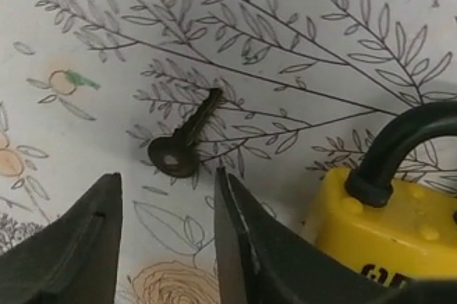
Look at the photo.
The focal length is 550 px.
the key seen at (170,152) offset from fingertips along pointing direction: 0.011 meters
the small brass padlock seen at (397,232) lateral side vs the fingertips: right
